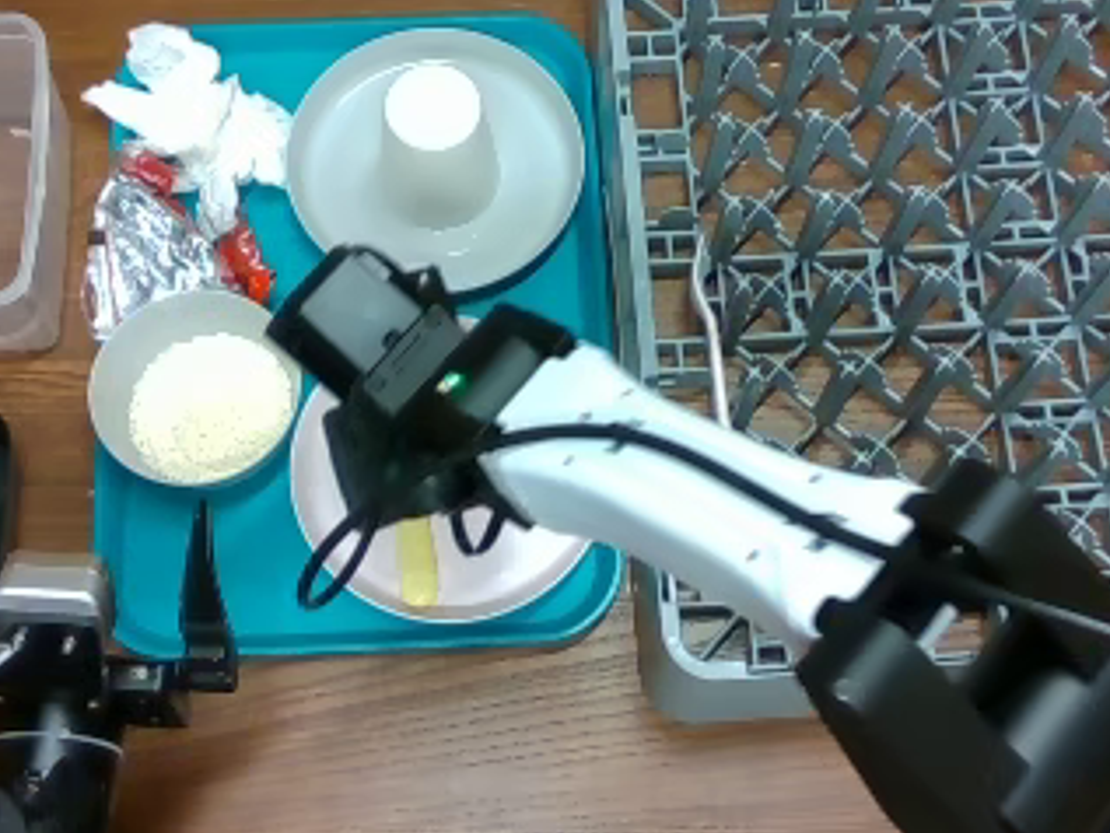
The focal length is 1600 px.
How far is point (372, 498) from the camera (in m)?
0.798
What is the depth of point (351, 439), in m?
0.799
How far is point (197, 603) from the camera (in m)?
0.705
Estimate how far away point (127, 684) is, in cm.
68.6
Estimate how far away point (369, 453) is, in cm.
80.0
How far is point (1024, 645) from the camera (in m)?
0.524
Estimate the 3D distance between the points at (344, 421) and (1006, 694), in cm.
38.6
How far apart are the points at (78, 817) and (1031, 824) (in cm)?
39.2
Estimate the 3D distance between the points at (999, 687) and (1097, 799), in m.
0.044
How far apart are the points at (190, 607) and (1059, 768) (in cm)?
37.7
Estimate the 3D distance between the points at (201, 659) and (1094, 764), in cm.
38.7
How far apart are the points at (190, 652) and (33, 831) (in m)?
0.128
